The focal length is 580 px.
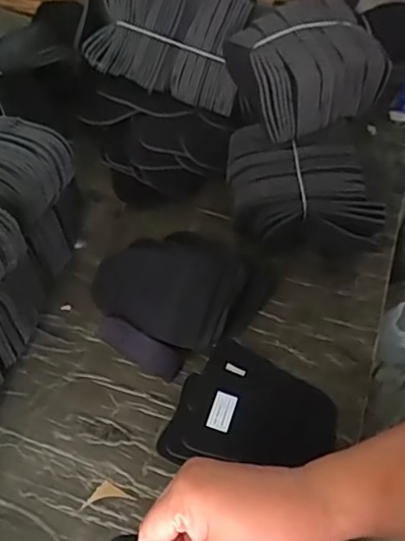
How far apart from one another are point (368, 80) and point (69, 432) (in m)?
0.512

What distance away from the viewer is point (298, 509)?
323 millimetres

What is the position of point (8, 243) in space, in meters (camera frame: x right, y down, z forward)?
(-0.175, -0.023, 0.515)

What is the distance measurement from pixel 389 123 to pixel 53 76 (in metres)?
0.486

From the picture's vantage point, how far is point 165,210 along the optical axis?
0.756 meters

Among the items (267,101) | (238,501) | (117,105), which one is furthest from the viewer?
(117,105)

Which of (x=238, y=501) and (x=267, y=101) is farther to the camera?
(x=267, y=101)

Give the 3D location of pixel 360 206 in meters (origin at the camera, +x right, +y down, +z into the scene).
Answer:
(0.168, -0.066, 0.672)

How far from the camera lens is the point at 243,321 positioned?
66.1 centimetres

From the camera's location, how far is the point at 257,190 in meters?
0.684

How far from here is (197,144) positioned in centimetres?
78.3

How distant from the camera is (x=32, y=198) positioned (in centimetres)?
54.9

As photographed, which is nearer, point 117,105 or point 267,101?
point 267,101

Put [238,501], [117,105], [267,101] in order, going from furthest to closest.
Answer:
[117,105] → [267,101] → [238,501]

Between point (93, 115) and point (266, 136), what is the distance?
24.5 centimetres

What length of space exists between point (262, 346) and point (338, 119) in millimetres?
286

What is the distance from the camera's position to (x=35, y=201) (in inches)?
21.89

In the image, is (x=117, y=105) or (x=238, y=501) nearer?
(x=238, y=501)

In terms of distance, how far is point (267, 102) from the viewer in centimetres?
67.8

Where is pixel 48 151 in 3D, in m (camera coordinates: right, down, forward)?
(-0.148, -0.111, 0.560)

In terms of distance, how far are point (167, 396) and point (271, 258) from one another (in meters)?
0.224

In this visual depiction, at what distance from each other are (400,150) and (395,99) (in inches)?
3.75

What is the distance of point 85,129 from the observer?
792mm
